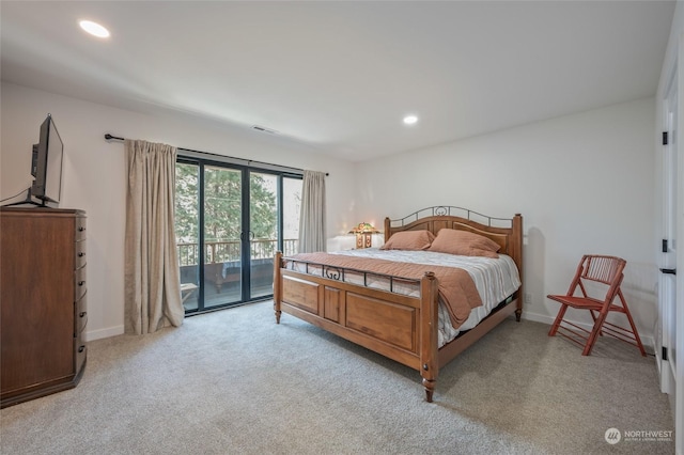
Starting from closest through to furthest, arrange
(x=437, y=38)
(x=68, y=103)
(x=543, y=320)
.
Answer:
(x=437, y=38) < (x=68, y=103) < (x=543, y=320)

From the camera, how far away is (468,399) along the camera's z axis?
192 cm

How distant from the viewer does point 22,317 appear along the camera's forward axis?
75.5 inches

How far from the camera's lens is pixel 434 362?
1.89 m

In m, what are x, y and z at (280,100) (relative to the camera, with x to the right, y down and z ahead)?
(-0.65, -1.33, 2.92)

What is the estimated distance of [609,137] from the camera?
3.04m

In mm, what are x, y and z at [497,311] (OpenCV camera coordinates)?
(1622, 875, 2896)

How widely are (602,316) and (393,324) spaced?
6.65ft

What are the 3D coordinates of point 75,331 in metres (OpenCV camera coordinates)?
(-2.03, 0.79, 2.12)

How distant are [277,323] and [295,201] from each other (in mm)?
2175

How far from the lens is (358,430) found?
1.64m

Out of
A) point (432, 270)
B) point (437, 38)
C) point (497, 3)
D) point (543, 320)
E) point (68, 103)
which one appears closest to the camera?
point (497, 3)

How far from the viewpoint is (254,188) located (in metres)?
4.35

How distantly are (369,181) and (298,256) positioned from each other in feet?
8.79

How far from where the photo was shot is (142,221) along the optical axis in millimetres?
3148

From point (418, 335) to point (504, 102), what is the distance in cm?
259

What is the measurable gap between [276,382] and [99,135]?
10.4 ft

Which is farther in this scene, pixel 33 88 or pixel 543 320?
pixel 543 320

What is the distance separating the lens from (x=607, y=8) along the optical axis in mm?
1676

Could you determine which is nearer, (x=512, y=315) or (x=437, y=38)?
(x=437, y=38)

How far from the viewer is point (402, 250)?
412 cm

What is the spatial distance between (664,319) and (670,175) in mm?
1075

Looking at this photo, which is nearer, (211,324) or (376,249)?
(211,324)
